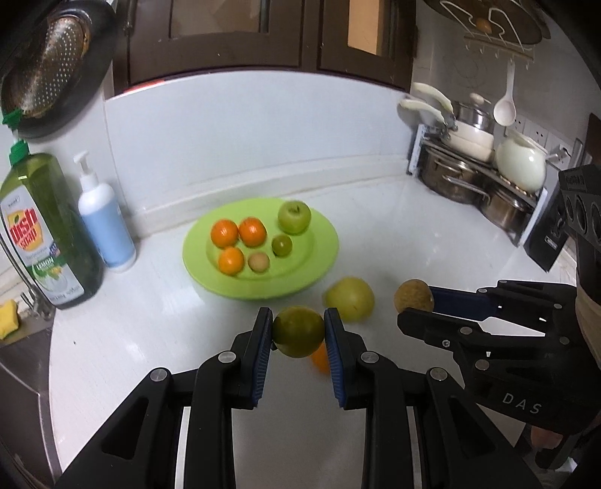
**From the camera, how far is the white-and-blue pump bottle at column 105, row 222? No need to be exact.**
224 millimetres

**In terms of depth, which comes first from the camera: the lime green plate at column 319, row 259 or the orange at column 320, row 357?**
the orange

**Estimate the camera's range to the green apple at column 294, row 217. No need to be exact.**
323 millimetres

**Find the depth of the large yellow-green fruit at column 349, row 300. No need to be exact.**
219 millimetres

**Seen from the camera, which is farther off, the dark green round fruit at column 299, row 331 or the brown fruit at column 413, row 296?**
the brown fruit

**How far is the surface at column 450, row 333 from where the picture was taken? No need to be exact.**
99 millimetres

